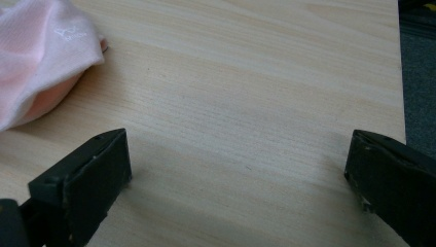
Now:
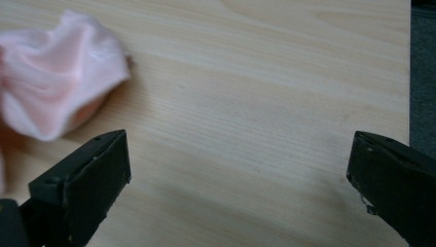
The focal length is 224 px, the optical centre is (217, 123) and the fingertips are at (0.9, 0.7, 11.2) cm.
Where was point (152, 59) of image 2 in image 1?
[130, 45]
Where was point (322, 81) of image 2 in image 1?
[316, 74]
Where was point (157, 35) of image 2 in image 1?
[137, 20]
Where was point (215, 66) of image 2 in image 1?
[201, 54]
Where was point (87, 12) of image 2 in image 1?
out of view
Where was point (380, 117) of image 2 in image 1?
[376, 112]
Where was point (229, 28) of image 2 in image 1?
[217, 16]
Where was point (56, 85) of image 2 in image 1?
[9, 67]
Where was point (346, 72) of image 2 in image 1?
[339, 65]
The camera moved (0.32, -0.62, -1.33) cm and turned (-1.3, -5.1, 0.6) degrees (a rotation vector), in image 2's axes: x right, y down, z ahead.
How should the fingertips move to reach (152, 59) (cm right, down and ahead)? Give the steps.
In image 1: (130, 45)
Lens distortion: small
Without the rotation = (130, 45) rotated by (1.3, 5.1, -0.6) degrees = (151, 42)
Disparity in y = 42 - 59 = -17 px
Pixels from centre = 42 - 123 = -81 px
Depth = (focal length * move down - pixels from centre * move ahead) / disparity = (224 * (-0.62) - (-81) * (-1.33)) / (-17) = (-138.88 - 107.73) / (-17) = -246.61 / (-17) = 14.5 cm
Right of the camera = (x - centre x) * depth / focal length = (152 - 217) * 14.5 / 224 = -4.2 cm
Down from the camera = (y - centre y) * depth / focal length = (59 - 123) * 14.5 / 224 = -4.1 cm
Offset = (right, down, depth) - fingertips = (-4.2, -4.1, 14.5) - (0.9, 0.7, 11.2) = (-5.1, -4.8, 3.3) cm
Between the fingers? no
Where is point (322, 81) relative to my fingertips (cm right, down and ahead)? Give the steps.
In image 1: (316, 74)
Lens distortion: small
Without the rotation = (316, 74) rotated by (1.3, 5.1, -0.6) degrees = (341, 65)
Disparity in x = 341 - 322 = 19 px
Pixels from centre = 341 - 217 = 124 px
Depth = (focal length * move right - pixels from centre * move ahead) / disparity = (224 * 0.32 - 124 * (-1.33)) / 19 = (71.68 - (-164.92)) / 19 = 236.6 / 19 = 12.5 cm
Right of the camera = (x - centre x) * depth / focal length = (322 - 217) * 12.5 / 224 = 5.9 cm
Down from the camera = (y - centre y) * depth / focal length = (81 - 123) * 12.5 / 224 = -2.3 cm
Offset = (right, down, depth) - fingertips = (5.9, -2.3, 12.5) - (0.9, 0.7, 11.2) = (5.0, -3.0, 1.3) cm
Between the fingers? no
